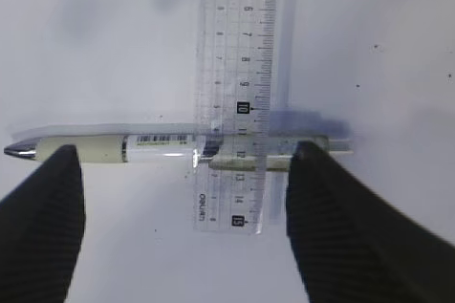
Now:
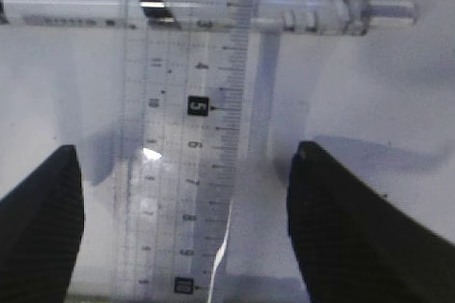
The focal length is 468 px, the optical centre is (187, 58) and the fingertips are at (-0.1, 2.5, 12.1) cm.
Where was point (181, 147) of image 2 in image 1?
[239, 11]
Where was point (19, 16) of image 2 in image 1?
out of view
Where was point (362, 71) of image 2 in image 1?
out of view
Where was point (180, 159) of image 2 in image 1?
[238, 19]
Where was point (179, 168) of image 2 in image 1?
[238, 26]
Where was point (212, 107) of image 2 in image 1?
out of view
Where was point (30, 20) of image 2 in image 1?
out of view
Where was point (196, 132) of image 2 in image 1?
[249, 0]
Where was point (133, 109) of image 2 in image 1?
out of view
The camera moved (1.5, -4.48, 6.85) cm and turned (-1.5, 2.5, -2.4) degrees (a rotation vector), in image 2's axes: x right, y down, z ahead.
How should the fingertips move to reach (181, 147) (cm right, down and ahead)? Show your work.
Match in image 1: (239, 11)
Lens distortion: small
Corrected for the turn = (239, 11) rotated by (1.5, -2.5, 2.4) degrees = (221, 1)
Disparity in y = 1 - 147 = -146 px
Pixels from centre = 1 - 58 = -57 px
Depth = (focal length * move down - pixels from centre * move ahead) / disparity = (468 * (-4.48) - (-57) * 6.85) / (-146) = (-2096.64 - (-390.45)) / (-146) = -1706.19 / (-146) = 11.7 cm
Right of the camera = (x - centre x) * depth / focal length = (181 - 187) * 11.7 / 468 = -0.1 cm
Down from the camera = (y - centre y) * depth / focal length = (147 - 58) * 11.7 / 468 = 2.2 cm
Offset = (right, down, depth) - fingertips = (-0.1, 2.2, 11.7) - (-0.1, 2.5, 12.1) = (0.0, -0.3, -0.4) cm
Is that point where the fingertips would close? yes
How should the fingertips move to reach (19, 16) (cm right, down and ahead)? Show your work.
Match in image 1: out of view, so can't triangulate
Depth: about 11.1 cm
Right of the camera = (x - centre x) * depth / focal length = (19 - 187) * 11.1 / 468 = -4.0 cm
Down from the camera = (y - centre y) * depth / focal length = (16 - 58) * 11.1 / 468 = -1.0 cm
Offset = (right, down, depth) - fingertips = (-4.0, -1.0, 11.1) - (-0.1, 2.5, 12.1) = (-3.9, -3.5, -1.0) cm
Is that point where the fingertips would close? no
